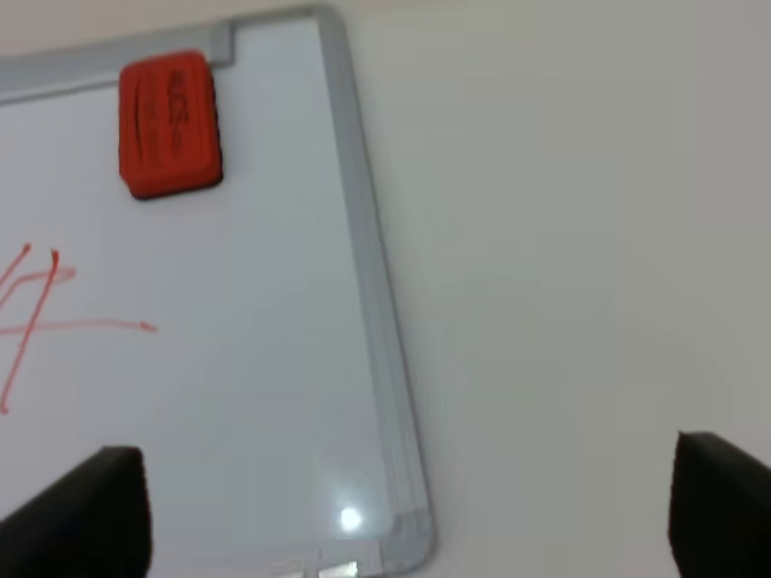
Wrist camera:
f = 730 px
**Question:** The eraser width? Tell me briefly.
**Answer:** 2 inches wide.

